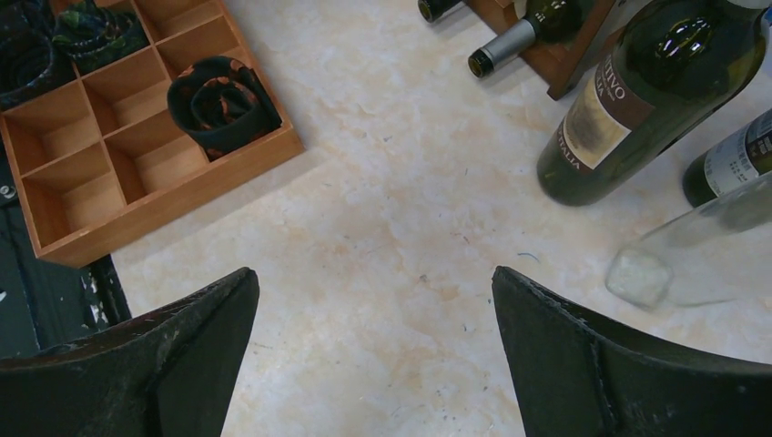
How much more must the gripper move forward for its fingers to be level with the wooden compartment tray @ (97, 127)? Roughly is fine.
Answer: 25 cm
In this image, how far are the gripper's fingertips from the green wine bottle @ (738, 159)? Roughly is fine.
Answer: 35 cm
